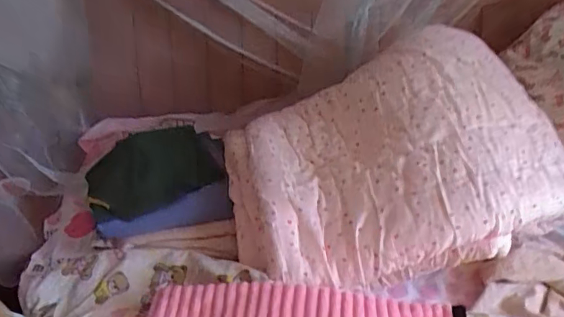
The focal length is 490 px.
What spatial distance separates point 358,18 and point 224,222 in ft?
1.720

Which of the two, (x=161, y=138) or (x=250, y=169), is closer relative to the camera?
(x=250, y=169)

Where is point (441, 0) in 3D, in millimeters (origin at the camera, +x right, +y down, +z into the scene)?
(394, -389, 1232)

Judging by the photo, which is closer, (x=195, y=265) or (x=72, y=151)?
(x=195, y=265)

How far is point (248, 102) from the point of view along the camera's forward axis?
5.094 feet

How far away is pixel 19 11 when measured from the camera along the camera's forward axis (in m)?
1.181

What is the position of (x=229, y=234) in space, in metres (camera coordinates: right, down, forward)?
(-0.108, 0.156, 1.013)

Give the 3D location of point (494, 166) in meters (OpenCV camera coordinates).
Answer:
(0.370, 0.014, 0.855)

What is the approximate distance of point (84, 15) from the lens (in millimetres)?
1235

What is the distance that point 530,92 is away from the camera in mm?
1190

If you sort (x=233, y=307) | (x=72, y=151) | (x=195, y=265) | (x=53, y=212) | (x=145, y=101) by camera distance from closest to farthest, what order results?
1. (x=233, y=307)
2. (x=195, y=265)
3. (x=53, y=212)
4. (x=72, y=151)
5. (x=145, y=101)

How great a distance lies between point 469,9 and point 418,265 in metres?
0.776

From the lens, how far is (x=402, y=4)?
1136 mm

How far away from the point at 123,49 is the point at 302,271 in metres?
0.811

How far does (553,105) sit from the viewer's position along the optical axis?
1.126 metres

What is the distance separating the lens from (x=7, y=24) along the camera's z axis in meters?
1.210

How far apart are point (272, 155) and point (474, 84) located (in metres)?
0.417

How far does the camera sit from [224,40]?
4.065ft

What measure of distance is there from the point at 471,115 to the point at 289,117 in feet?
1.296

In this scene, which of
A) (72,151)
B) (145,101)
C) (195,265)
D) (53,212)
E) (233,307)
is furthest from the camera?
(145,101)

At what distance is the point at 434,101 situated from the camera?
95.0cm

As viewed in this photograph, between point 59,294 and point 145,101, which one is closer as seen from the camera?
point 59,294

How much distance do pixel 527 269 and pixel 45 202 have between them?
41.96 inches
